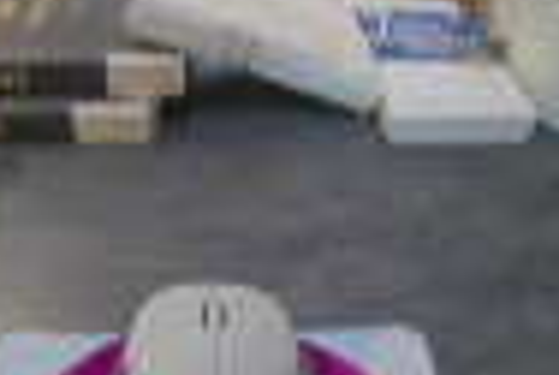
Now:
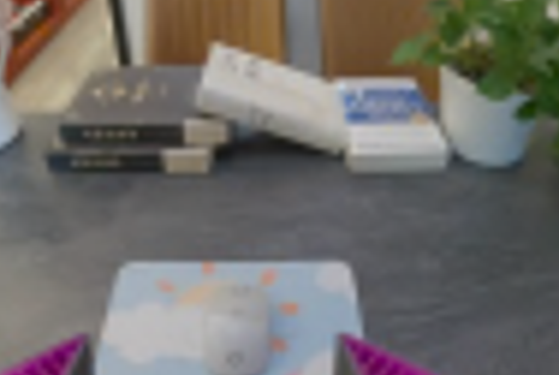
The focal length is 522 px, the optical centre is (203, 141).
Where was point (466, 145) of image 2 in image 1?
[553, 106]
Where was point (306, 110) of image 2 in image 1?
[313, 37]
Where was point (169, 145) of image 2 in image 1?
[82, 98]
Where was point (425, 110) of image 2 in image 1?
[484, 47]
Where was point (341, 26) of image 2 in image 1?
out of view
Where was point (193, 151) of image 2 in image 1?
[122, 108]
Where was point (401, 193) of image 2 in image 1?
[475, 183]
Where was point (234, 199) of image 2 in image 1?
[199, 196]
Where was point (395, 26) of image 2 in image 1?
out of view
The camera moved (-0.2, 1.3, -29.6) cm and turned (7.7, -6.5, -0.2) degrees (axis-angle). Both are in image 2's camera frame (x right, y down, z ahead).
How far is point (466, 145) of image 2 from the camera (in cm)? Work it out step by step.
Same point in image 1: (553, 106)
Lens distortion: too large to triangulate
Estimated depth: about 65.1 cm
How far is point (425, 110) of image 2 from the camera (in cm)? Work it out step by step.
Same point in image 1: (484, 47)
Lens distortion: too large to triangulate
Estimated depth: about 72.9 cm
